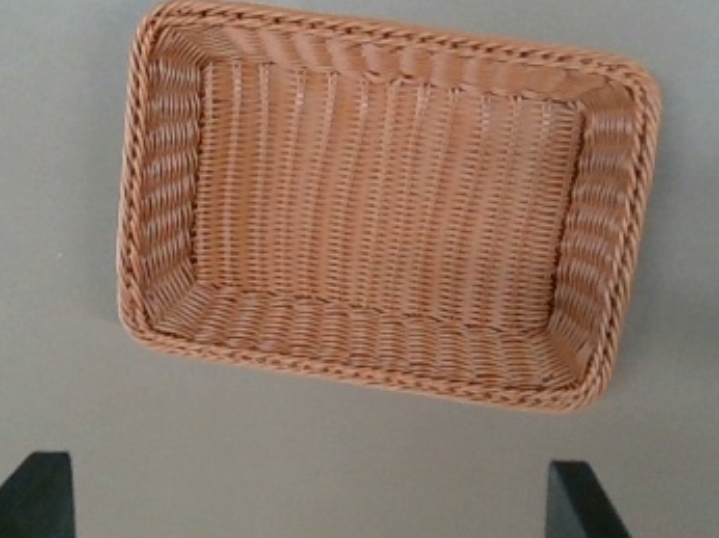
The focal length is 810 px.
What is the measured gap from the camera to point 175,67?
0.546m

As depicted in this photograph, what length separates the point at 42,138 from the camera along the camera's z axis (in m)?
0.600

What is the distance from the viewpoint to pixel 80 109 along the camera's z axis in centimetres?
59.1

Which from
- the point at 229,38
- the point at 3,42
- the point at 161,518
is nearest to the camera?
the point at 229,38

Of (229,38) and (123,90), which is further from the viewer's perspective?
(123,90)

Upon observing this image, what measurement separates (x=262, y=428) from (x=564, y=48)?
0.368 metres

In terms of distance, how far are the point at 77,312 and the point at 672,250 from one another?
454 millimetres

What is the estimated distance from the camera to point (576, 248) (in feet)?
1.890

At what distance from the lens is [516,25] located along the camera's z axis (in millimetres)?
551

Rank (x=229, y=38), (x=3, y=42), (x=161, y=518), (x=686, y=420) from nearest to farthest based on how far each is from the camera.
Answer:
(x=229, y=38) < (x=3, y=42) < (x=686, y=420) < (x=161, y=518)

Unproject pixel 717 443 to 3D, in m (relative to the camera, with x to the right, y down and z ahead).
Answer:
(0.274, 0.132, 0.624)

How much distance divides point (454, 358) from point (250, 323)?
0.491 feet

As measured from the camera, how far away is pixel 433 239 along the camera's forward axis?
596 mm

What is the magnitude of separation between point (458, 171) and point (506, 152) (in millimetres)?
37

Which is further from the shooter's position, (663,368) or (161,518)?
(161,518)

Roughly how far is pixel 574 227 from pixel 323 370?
0.674 feet

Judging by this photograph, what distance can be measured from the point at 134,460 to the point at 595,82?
0.460 m

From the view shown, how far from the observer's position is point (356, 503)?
66.2 cm

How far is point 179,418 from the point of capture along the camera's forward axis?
0.653 metres

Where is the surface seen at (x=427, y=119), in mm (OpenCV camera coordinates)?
(48, -108, 572)

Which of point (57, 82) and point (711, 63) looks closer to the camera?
point (711, 63)

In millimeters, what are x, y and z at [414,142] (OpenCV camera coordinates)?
(40, -92, 577)

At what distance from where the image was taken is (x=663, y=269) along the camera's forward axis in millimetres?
591
